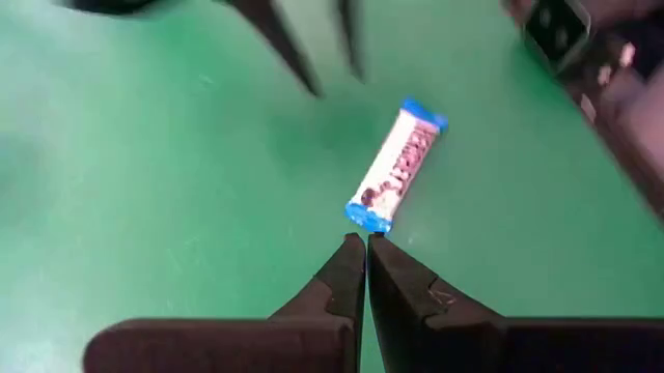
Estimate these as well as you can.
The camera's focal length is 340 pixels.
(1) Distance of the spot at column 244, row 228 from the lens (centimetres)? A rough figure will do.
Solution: 23 cm.
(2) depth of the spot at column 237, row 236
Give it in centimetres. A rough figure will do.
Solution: 23 cm.
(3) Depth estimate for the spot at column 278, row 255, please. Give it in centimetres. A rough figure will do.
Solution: 23 cm.
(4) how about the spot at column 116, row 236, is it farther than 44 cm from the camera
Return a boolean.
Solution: False
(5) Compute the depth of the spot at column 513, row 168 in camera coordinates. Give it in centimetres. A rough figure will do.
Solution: 21 cm.
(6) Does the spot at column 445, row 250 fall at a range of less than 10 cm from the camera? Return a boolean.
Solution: False
